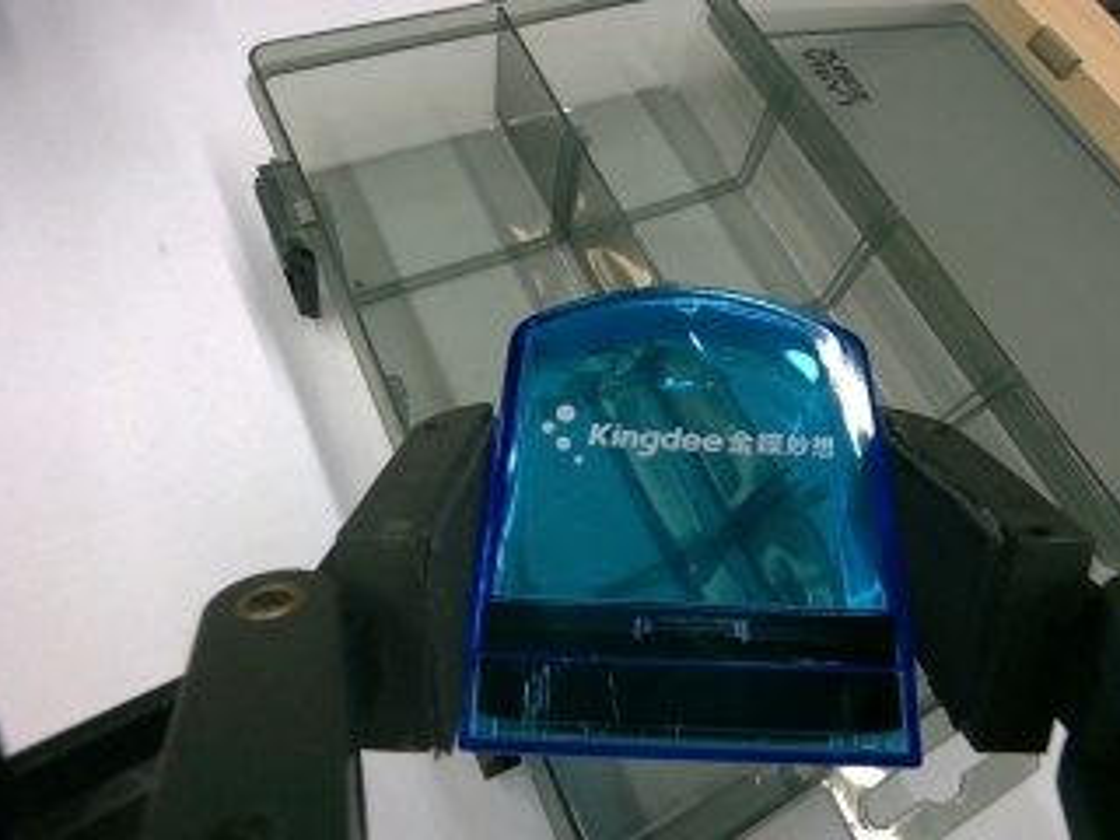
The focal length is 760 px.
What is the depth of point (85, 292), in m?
0.191
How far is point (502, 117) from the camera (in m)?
0.228
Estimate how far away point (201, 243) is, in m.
0.202
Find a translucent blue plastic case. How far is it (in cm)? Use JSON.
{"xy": [691, 628], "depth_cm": 7.4}
